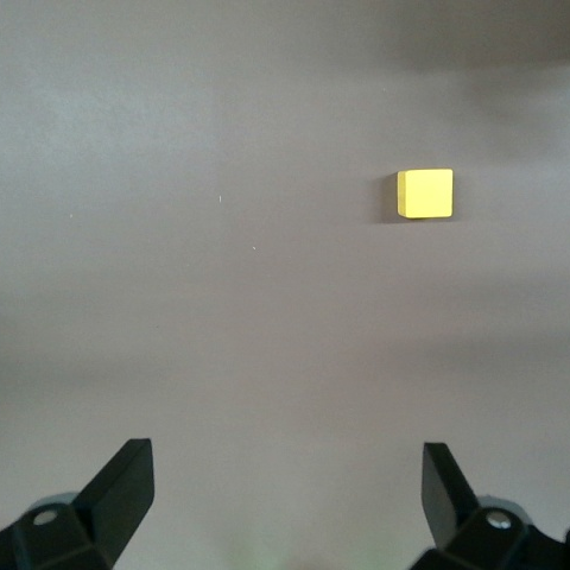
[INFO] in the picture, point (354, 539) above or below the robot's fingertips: below
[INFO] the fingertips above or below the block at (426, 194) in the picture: below
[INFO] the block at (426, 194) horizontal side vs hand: right
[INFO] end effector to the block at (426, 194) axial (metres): 0.33
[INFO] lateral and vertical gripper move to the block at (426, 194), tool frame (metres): 0.12 to the right / 0.12 up
